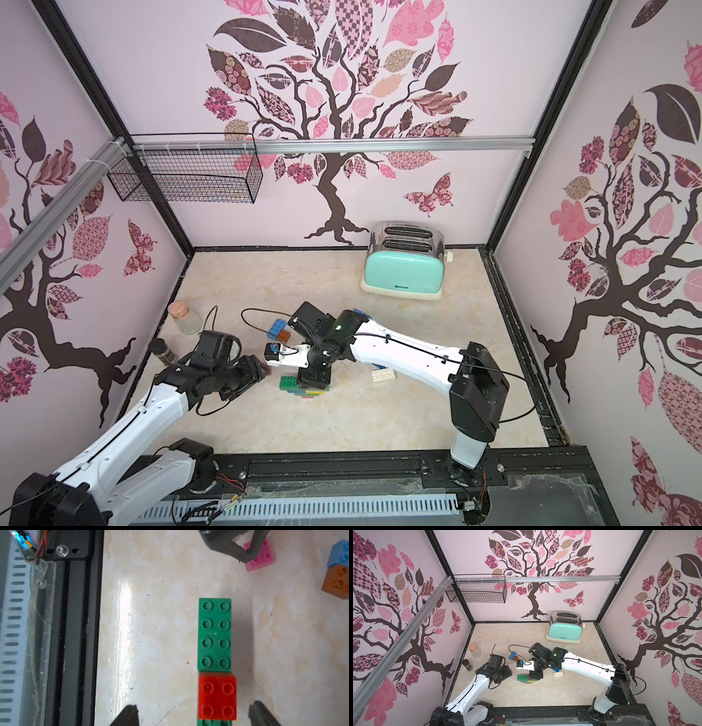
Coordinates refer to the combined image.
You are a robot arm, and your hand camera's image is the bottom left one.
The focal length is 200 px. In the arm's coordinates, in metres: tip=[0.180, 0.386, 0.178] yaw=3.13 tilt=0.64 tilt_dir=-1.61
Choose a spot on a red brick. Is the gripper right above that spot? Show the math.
Red brick: pixel (217, 697)
Where the gripper would land: (193, 669)
Error right in the image ≈ 0.018 m
Error up in the image ≈ -0.008 m
Image right, in the arm's axes = (cos(yaw), sin(yaw)) = (cos(3.13), sin(3.13)) = (-1.000, 0.012)
Image up, in the arm's axes = (-sin(yaw), cos(yaw)) = (-0.012, -1.000)
Move = error right × image right + error up × image up = 0.018 × (-1.000, 0.012) + (-0.008) × (-0.012, -1.000) = (-0.018, 0.008) m
Goal = tip + move = (0.180, 0.386) + (-0.018, 0.008) = (0.162, 0.394) m
Distance to move = √((-0.018)² + 0.008²) = 0.01970 m
Lined up (within 0.02 m)? 0.01970 < 0.02, so yes
